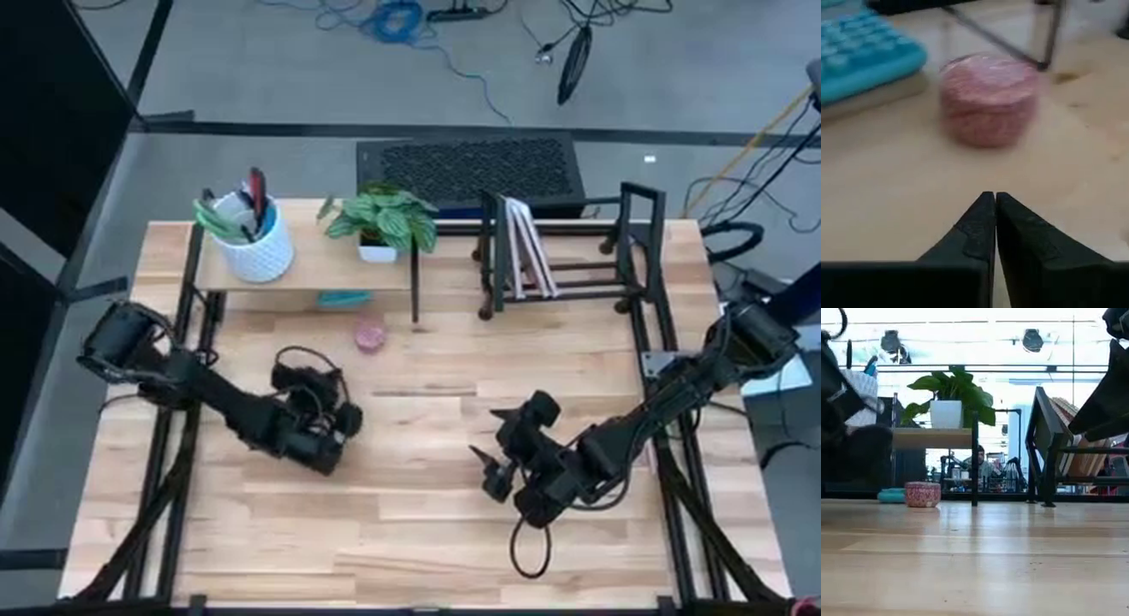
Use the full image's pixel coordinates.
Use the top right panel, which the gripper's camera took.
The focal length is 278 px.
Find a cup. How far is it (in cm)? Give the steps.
Location: (989, 97)
Endpoints: (939, 98), (1036, 105)
Size in the image = √((1036 - 939)² + (105 - 98)²) = 97 px
Physical size ≈ 6.2 cm
Depth = focal length · physical size / size in the image = 278 · 6.2 / 97 = 17.8 cm
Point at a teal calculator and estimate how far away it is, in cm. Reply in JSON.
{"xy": [835, 51], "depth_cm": 21.0}
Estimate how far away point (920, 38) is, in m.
0.294
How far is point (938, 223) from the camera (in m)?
0.139
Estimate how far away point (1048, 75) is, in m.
0.244
